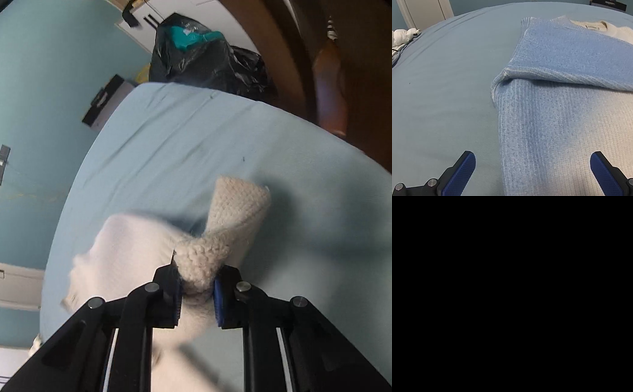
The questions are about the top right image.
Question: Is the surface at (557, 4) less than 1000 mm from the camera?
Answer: yes

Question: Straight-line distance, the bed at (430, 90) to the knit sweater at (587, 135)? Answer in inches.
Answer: 14.9 in

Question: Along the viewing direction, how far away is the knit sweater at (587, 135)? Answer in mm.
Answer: 187 mm

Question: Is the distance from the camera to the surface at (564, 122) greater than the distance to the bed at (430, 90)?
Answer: no

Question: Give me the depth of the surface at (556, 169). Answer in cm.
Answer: 16.8 cm

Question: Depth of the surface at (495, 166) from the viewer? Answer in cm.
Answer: 19.5 cm

